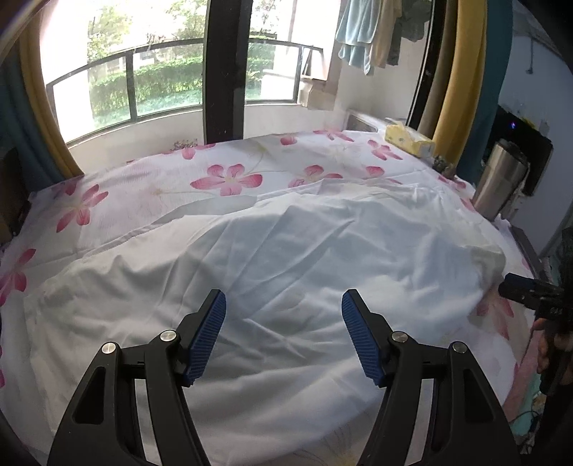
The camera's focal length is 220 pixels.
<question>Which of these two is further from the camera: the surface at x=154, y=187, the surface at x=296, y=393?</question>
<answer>The surface at x=154, y=187 is the more distant one.</answer>
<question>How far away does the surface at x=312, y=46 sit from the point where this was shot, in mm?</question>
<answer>That's 1498 mm.</answer>
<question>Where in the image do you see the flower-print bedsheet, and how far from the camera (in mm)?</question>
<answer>x=221, y=179, 306 mm</answer>
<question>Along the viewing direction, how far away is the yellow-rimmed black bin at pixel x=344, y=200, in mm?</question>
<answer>I can't tell, because I don't see any yellow-rimmed black bin.</answer>
